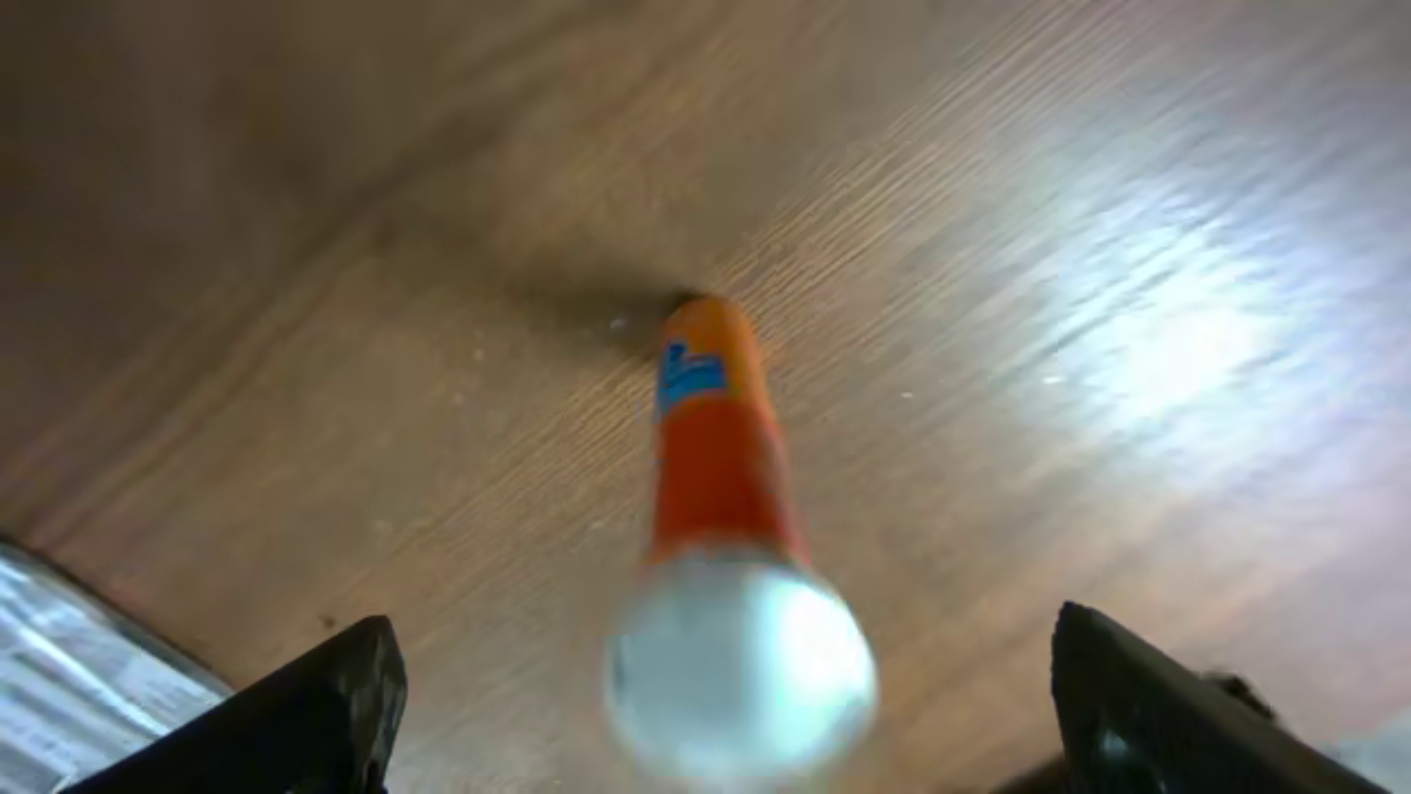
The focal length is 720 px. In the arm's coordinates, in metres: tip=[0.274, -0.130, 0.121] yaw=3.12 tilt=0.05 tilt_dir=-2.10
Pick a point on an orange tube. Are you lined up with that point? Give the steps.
Orange tube: pixel (717, 451)
Spot straight below the gripper: (697, 657)
Offset right in the image: about 0.004 m
Offset up in the image: about 0.012 m
Image right, in the arm's axes = (cos(yaw), sin(yaw)) = (cos(3.12), sin(3.12)) = (-1.000, 0.022)
Image up, in the arm's axes = (-sin(yaw), cos(yaw)) = (-0.022, -1.000)
Move = offset right * image right + offset up * image up = 0.004 * (-1.000, 0.022) + 0.012 * (-0.022, -1.000) = (-0.004, -0.012) m
Target = tip + move = (0.274, -0.130) + (-0.004, -0.012) = (0.270, -0.142) m
Distance to move = sqrt((-0.004)^2 + (-0.012)^2) = 0.013 m
Lined up (within 0.02 m)? 0.013 < 0.02, so yes
